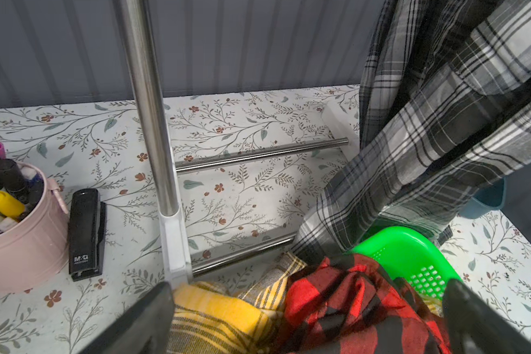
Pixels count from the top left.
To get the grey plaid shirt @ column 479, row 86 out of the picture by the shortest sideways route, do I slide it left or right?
right
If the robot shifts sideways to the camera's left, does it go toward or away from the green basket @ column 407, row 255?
away from
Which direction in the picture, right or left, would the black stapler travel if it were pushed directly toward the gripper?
right
